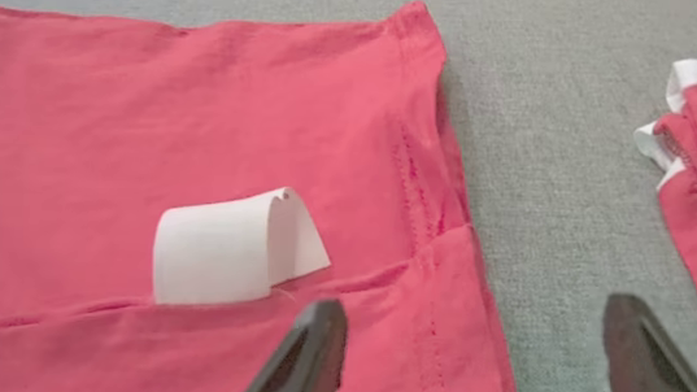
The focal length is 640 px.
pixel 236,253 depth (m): 0.151
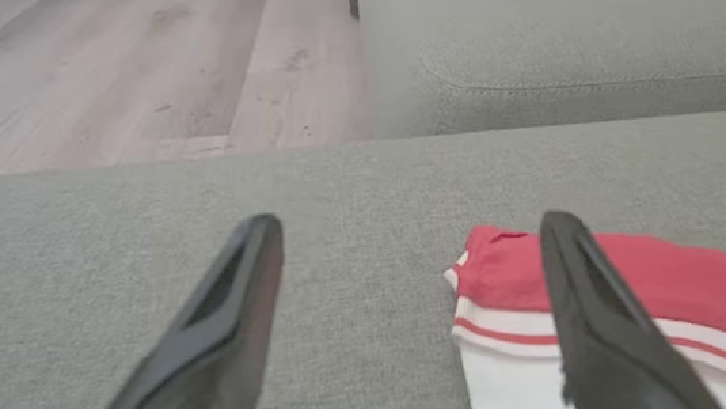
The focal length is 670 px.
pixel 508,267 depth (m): 0.238
